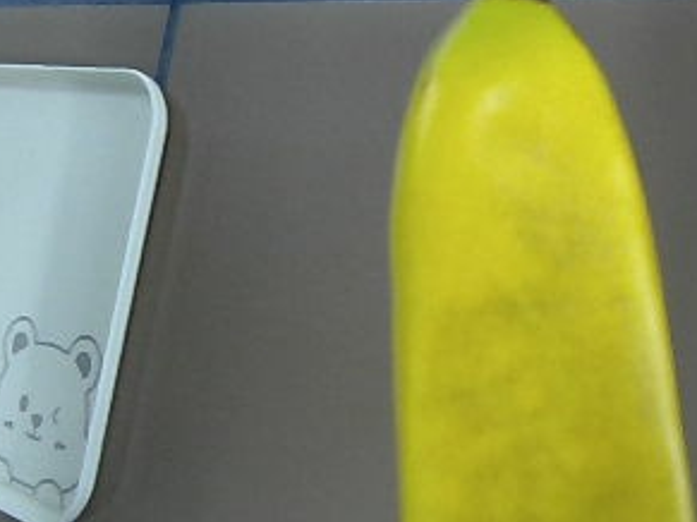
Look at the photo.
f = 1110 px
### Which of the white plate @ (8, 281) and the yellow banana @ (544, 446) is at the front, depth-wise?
The yellow banana

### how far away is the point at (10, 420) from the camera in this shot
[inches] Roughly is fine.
28in

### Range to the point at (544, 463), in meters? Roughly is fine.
0.12m

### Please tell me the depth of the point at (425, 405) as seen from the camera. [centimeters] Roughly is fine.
13cm

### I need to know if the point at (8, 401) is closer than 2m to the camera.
Yes

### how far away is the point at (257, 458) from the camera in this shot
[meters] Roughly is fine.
0.56m

